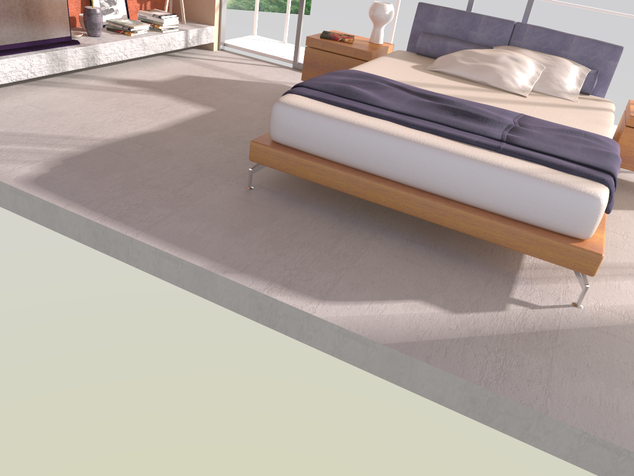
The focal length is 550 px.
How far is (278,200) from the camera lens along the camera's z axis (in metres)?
3.28

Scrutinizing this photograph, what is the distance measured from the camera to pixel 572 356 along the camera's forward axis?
2392 mm

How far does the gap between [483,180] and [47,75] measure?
152 inches

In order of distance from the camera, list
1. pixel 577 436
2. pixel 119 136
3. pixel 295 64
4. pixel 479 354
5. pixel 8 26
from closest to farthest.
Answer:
pixel 577 436 → pixel 479 354 → pixel 119 136 → pixel 8 26 → pixel 295 64

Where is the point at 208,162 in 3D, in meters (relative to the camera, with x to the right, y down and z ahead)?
(-0.71, -0.50, 3.62)

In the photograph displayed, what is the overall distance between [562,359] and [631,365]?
0.32m

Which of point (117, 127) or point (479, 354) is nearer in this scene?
point (479, 354)

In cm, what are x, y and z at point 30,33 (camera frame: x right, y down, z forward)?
(-221, -158, 424)

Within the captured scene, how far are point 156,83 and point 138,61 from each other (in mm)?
735

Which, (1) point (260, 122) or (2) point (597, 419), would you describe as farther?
(1) point (260, 122)

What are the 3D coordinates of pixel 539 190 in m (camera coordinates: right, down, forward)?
(1.07, -0.23, 2.63)

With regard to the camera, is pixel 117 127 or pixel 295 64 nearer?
pixel 117 127

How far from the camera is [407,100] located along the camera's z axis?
332cm

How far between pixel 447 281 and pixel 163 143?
7.12ft

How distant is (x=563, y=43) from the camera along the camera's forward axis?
14.3 feet

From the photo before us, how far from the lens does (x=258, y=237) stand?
289 cm

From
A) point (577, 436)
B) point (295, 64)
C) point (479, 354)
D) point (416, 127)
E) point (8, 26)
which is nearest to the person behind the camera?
point (577, 436)

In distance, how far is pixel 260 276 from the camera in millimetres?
2587

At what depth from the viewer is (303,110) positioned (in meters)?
3.05

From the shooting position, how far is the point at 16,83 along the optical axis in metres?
4.40

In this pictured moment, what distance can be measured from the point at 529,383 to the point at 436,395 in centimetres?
37

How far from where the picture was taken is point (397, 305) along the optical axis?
253cm

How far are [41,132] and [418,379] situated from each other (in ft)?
9.64
